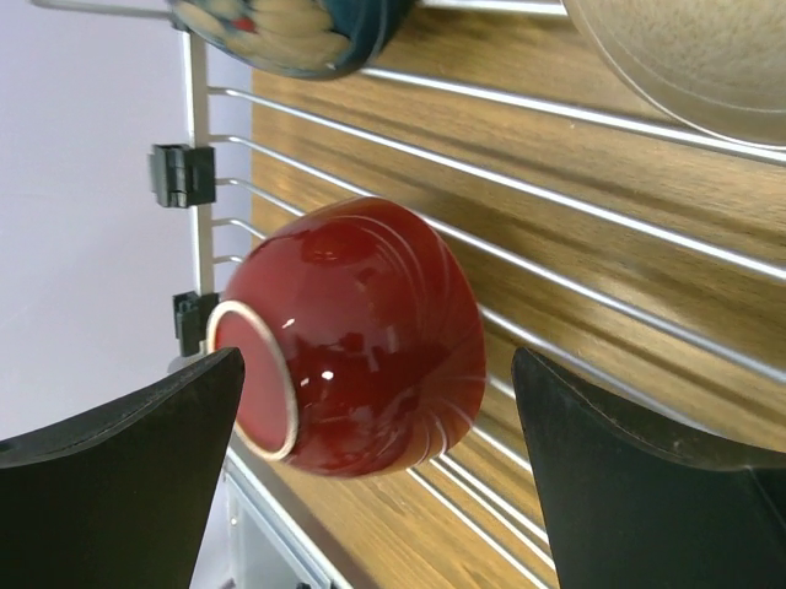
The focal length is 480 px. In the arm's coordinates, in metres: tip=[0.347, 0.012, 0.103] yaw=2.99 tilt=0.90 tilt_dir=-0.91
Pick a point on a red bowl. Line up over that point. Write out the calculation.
Red bowl: at (350, 315)
Where the gripper would land: (403, 348)
Gap right in the picture ≈ -0.014 m
Gap up in the picture ≈ 0.011 m
Picture right, in the arm's axes = (cos(yaw), sin(yaw)) = (cos(2.99), sin(2.99)) = (-0.989, 0.151)
Picture up, in the arm's axes = (-sin(yaw), cos(yaw)) = (-0.151, -0.989)
Move = gap right × picture right + gap up × picture up = -0.014 × (-0.989, 0.151) + 0.011 × (-0.151, -0.989) = (0.012, -0.013) m
New position = tip + move = (0.347, 0.012) + (0.012, -0.013) = (0.359, -0.001) m
Distance to move = √(0.012² + (-0.013)²) = 0.018 m
Already lined up (within 0.02 m)? 0.018 < 0.02, so yes
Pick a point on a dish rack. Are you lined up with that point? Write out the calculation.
Dish rack: at (254, 481)
Where the gripper would land: (403, 348)
Gap right in the picture ≈ -0.287 m
Gap up in the picture ≈ -0.258 m
Picture right, in the arm's axes = (cos(yaw), sin(yaw)) = (cos(2.99), sin(2.99)) = (-0.989, 0.151)
Picture up, in the arm's axes = (-sin(yaw), cos(yaw)) = (-0.151, -0.989)
Move = gap right × picture right + gap up × picture up = -0.287 × (-0.989, 0.151) + (-0.258) × (-0.151, -0.989) = (0.323, 0.212) m
New position = tip + move = (0.347, 0.012) + (0.323, 0.212) = (0.670, 0.224) m
Distance to move = √(0.323² + 0.212²) = 0.386 m
Lined up (within 0.02 m)? 0.386 ≥ 0.02, so no
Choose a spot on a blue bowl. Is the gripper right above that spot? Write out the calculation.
Blue bowl: at (317, 39)
Where the gripper would land: (403, 348)
Gap right in the picture ≈ -0.038 m
Gap up in the picture ≈ 0.096 m
Picture right, in the arm's axes = (cos(yaw), sin(yaw)) = (cos(2.99), sin(2.99)) = (-0.989, 0.151)
Picture up, in the arm's axes = (-sin(yaw), cos(yaw)) = (-0.151, -0.989)
Move = gap right × picture right + gap up × picture up = -0.038 × (-0.989, 0.151) + 0.096 × (-0.151, -0.989) = (0.023, -0.101) m
New position = tip + move = (0.347, 0.012) + (0.023, -0.101) = (0.370, -0.089) m
Distance to move = √(0.023² + (-0.101)²) = 0.104 m
Lined up (within 0.02 m)? 0.104 ≥ 0.02, so no
